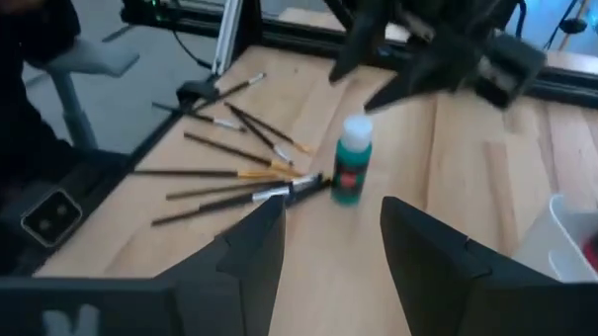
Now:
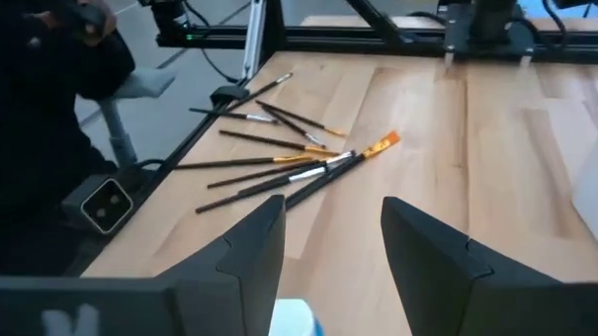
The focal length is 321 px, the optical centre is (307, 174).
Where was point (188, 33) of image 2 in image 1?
[157, 12]
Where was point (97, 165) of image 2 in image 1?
[48, 146]
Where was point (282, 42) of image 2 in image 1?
[257, 36]
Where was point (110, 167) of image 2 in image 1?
[63, 147]
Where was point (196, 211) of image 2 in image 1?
[152, 224]
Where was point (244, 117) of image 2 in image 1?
[211, 120]
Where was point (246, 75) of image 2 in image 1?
[217, 70]
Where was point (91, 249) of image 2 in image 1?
[33, 260]
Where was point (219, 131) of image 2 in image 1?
[183, 134]
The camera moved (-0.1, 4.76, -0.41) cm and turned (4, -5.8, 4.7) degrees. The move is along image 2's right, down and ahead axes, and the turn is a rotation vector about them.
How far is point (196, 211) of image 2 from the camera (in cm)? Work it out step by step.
In image 1: (152, 224)
Lens distortion: small
Corrected for the turn = (152, 224) rotated by (-4, 5.8, -4.7) degrees = (194, 256)
Shift in y = 256 - 211 = 45 px
Pixels from centre = 256 - 174 = 82 px
Depth = (focal length · move down - pixels from centre · move ahead) / shift = (321 · 4.76 - 82 · (-0.41)) / 45 = (1527.96 - (-33.62)) / 45 = 1561.58 / 45 = 34.7 cm
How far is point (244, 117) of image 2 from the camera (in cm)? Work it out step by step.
In image 1: (211, 120)
Lens distortion: small
Corrected for the turn = (211, 120) rotated by (-4, 5.8, -4.7) degrees = (243, 150)
Shift in y = 150 - 117 = 33 px
Pixels from centre = 150 - 174 = -24 px
Depth = (focal length · move down - pixels from centre · move ahead) / shift = (321 · 4.76 - (-24) · (-0.41)) / 33 = (1527.96 - 9.84) / 33 = 1518.12 / 33 = 46.0 cm
